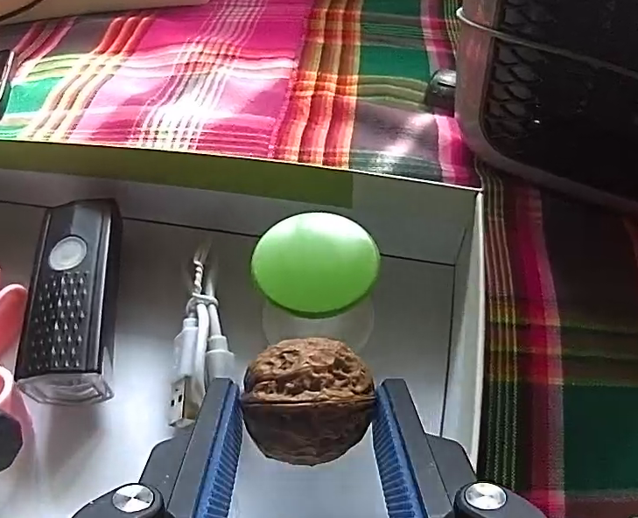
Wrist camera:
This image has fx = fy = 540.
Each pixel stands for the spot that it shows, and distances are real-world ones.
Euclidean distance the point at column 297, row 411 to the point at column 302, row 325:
3 cm.
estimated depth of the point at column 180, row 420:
14 cm.
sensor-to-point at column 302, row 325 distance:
14 cm.
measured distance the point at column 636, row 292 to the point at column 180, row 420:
16 cm.
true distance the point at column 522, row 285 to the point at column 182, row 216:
12 cm.
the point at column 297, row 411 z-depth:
11 cm.
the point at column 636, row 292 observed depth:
17 cm.
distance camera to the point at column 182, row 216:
18 cm.
